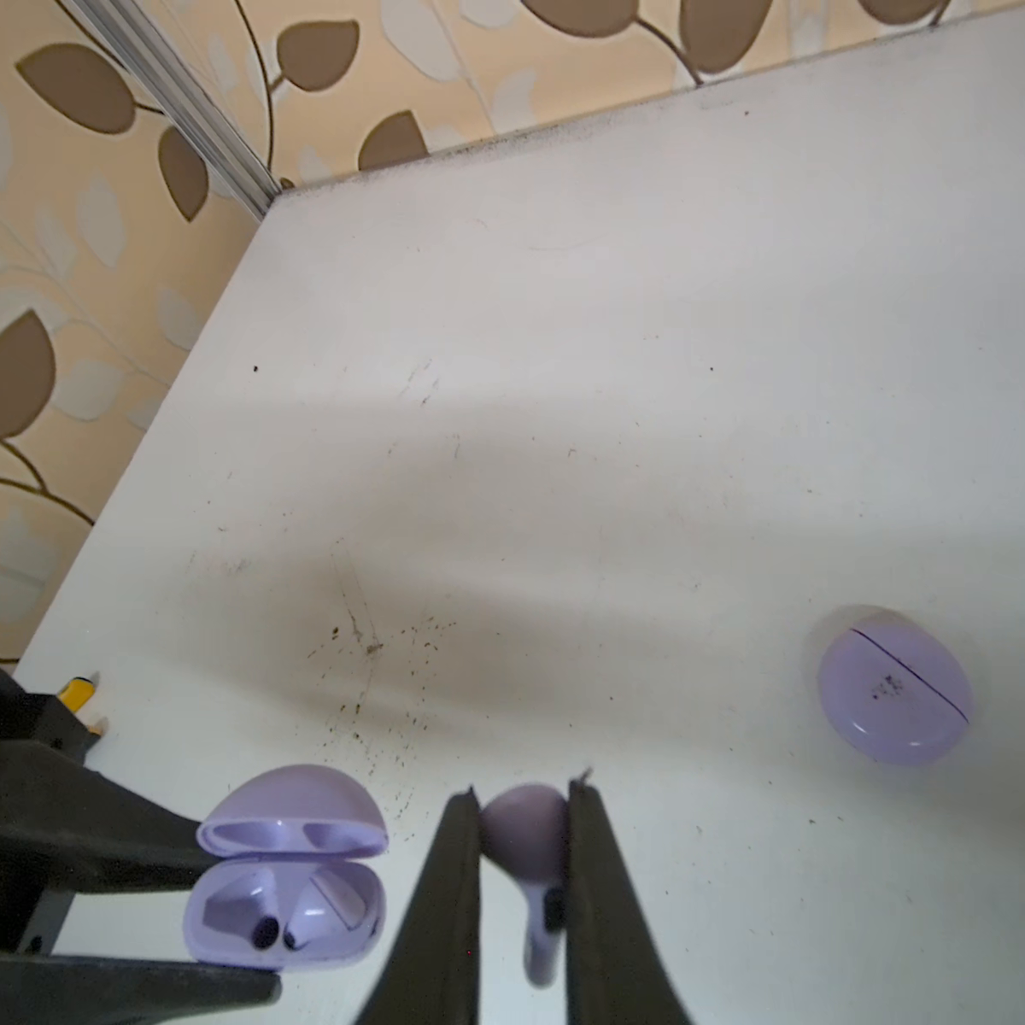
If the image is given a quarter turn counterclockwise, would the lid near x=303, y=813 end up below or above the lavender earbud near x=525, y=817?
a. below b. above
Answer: a
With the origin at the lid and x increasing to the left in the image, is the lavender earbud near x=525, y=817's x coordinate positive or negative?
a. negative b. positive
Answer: a
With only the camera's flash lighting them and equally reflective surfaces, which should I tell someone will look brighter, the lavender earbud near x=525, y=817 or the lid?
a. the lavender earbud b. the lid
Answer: a
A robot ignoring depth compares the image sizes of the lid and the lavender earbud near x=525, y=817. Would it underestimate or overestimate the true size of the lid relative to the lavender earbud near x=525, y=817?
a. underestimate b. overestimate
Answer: a
